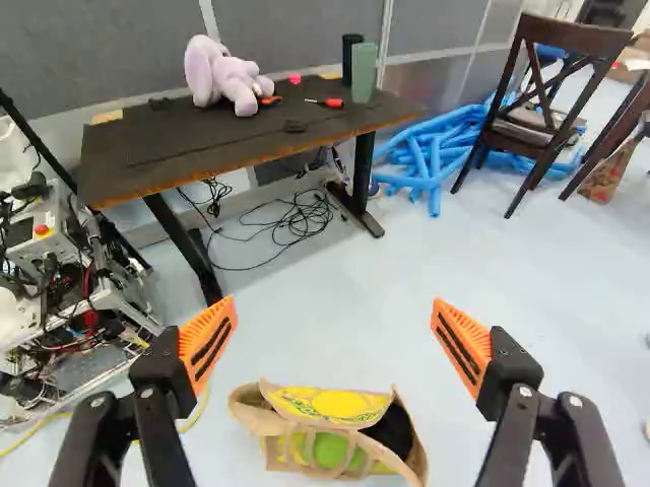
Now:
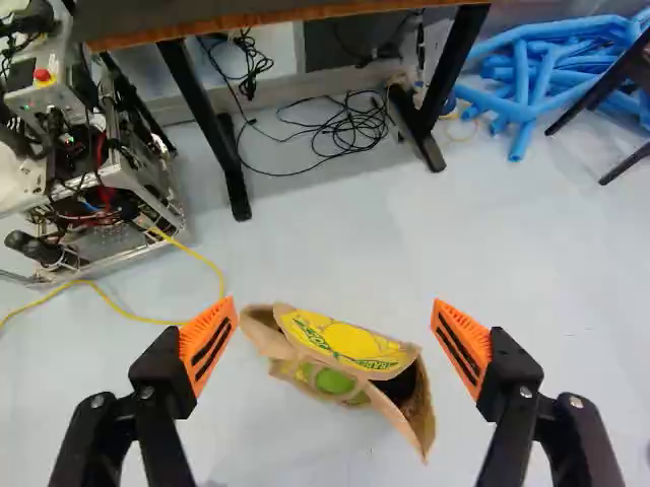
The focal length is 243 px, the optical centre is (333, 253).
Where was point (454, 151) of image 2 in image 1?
[388, 219]
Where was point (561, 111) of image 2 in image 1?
[456, 174]
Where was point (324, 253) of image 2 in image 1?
[300, 327]
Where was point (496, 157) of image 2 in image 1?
[420, 217]
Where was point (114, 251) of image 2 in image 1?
[93, 374]
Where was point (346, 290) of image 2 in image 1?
[327, 357]
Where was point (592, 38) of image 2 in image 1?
[462, 122]
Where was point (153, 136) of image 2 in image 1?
[130, 259]
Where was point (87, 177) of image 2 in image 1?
[80, 304]
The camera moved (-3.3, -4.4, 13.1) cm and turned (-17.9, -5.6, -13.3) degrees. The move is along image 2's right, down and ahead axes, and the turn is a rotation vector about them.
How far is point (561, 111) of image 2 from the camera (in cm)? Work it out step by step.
Match in image 1: (456, 174)
Lens distortion: too large to triangulate
Depth by eye ≈ 129.2 cm
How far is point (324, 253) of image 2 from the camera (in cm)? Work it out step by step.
Match in image 1: (300, 327)
Lens distortion: small
Without the rotation = (300, 327) rotated by (17.9, 5.6, 13.3) degrees = (318, 243)
Shift in y = 243 - 253 = -10 px
Pixels from centre = 243 - 253 = -10 px
Depth = (focal length × move down - pixels from centre × move ahead) / shift = (243 × (-4.4) - (-10) × 13.1) / (-10) = (-1069.2 - (-131)) / (-10) = -938.2 / (-10) = 93.8 cm
